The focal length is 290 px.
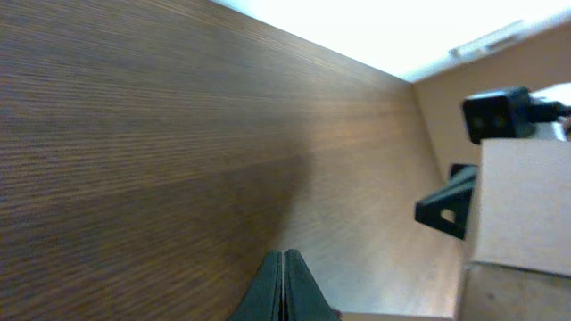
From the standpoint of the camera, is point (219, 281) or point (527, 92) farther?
point (527, 92)

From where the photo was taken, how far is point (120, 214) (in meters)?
0.151

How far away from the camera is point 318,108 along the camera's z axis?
0.354m

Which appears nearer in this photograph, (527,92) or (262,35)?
(527,92)

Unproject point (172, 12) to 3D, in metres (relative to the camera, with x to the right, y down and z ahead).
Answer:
(-0.085, -0.111, 0.215)

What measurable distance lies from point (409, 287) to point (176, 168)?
0.386 m

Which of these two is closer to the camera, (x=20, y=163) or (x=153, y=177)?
(x=20, y=163)

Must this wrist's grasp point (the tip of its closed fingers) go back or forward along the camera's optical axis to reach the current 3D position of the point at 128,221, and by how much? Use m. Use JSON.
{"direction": "forward", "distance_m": 0.057}

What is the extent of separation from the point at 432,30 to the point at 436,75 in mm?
365

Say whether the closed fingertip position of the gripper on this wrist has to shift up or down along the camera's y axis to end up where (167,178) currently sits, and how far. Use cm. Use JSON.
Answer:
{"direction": "up", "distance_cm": 2.3}

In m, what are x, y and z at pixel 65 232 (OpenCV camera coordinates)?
(-0.100, 0.033, 0.131)

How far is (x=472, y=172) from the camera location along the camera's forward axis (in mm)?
226

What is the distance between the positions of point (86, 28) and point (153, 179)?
0.308 feet

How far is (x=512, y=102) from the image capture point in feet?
0.699

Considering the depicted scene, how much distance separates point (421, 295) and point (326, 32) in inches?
16.36

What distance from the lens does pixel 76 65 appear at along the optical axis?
6.04 inches

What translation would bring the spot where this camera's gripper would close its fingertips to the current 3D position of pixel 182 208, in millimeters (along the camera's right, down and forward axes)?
(-63, -5, 83)

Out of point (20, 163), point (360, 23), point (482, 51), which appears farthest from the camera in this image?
point (482, 51)

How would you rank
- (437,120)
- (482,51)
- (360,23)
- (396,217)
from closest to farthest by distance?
(360,23) → (396,217) → (482,51) → (437,120)

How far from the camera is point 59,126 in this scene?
0.459ft

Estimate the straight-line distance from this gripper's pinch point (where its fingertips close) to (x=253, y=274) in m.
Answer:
0.124

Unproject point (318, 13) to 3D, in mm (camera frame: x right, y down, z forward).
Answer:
(38, -170, 332)

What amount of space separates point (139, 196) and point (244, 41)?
180mm

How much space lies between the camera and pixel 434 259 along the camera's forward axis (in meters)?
0.549

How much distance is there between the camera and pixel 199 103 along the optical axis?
0.695 feet

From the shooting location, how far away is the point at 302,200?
276 millimetres

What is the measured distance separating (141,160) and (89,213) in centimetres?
3.9
